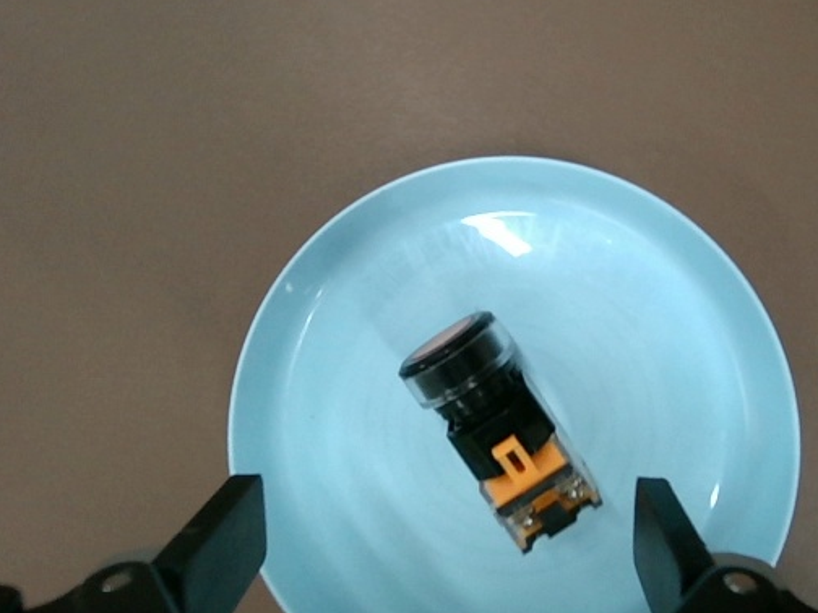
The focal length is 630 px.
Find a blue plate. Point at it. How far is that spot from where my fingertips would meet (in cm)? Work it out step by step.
Where the fingertips would meet: at (449, 512), depth ≈ 16.4 cm
Blue plate: at (651, 347), depth ≈ 21.5 cm
Forward = object depth - fingertip depth = 21.5 - 16.4 = 5.1 cm
Right of the fingertips ≈ 6.6 cm
Down from the fingertips ≈ -3.7 cm
Total distance = √(forward² + right² + down²) = √(5.1² + 6.6² + (-3.7)²) = 9.1 cm
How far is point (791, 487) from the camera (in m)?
0.196
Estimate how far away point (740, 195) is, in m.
0.221
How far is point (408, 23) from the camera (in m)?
0.231
